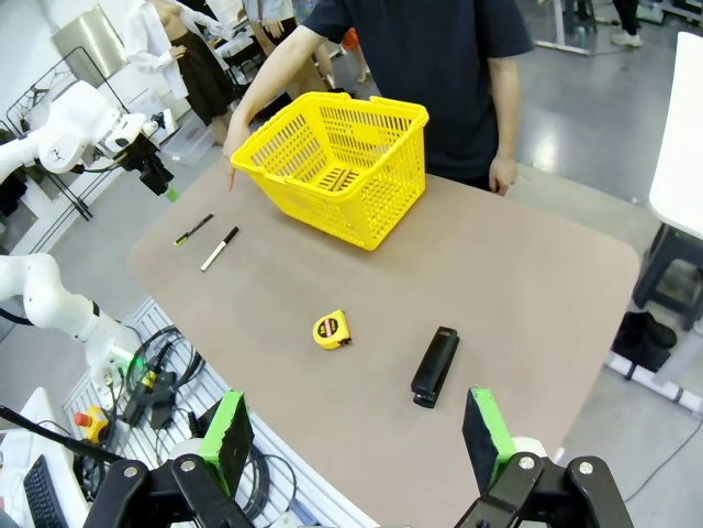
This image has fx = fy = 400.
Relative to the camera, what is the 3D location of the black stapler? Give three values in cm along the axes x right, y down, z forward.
(10.8, 14.8, 54.0)
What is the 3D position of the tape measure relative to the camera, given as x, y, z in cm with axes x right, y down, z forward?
(-3.5, 9.8, 65.9)
